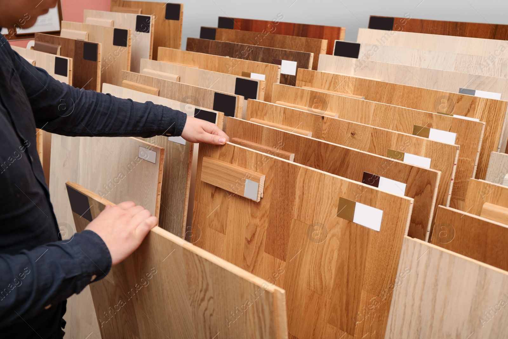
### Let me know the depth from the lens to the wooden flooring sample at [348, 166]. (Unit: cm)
120.2 centimetres.

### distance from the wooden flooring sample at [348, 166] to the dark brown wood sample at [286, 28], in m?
1.287 metres.

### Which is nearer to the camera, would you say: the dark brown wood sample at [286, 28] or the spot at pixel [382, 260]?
The spot at pixel [382, 260].

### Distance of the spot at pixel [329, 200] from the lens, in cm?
113.5 centimetres.

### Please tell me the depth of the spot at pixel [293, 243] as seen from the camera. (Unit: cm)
121.6 centimetres.

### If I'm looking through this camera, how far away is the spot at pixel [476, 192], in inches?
44.8 inches.

